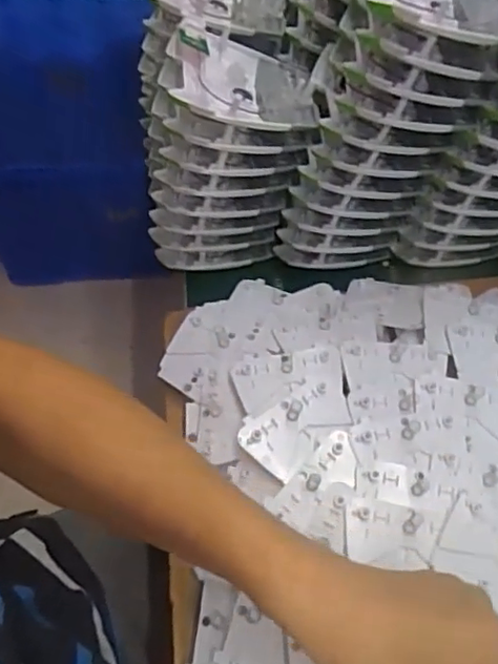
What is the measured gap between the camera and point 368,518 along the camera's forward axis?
0.399 meters

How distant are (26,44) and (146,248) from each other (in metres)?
0.446

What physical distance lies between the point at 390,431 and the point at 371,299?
0.140 meters

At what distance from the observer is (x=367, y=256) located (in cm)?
55.7

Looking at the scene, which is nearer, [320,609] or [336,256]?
[320,609]

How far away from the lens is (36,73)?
93.8 cm

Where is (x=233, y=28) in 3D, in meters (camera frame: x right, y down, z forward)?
(-0.009, -0.236, 0.480)

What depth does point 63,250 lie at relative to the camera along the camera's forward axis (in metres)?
1.302

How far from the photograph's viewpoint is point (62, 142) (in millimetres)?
1044

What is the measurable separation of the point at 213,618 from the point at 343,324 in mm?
237

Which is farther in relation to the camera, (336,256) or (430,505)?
(336,256)

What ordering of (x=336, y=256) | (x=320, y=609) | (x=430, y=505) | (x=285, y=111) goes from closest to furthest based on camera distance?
(x=320, y=609) < (x=430, y=505) < (x=285, y=111) < (x=336, y=256)

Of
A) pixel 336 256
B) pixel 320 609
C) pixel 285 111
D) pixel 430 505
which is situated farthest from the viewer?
pixel 336 256

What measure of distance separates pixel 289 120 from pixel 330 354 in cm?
17.6

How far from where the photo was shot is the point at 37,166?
43.74 inches

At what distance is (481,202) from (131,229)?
33.41 inches

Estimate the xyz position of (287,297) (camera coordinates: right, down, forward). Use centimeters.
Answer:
(3.6, -3.0, 53.3)

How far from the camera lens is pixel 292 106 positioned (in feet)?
1.490

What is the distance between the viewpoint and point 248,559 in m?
0.296

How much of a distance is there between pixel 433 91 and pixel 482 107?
0.141ft

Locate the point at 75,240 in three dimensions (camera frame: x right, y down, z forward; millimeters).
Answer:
(-336, -185, 1275)

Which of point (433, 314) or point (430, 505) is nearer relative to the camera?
point (430, 505)

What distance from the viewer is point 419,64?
0.383 m
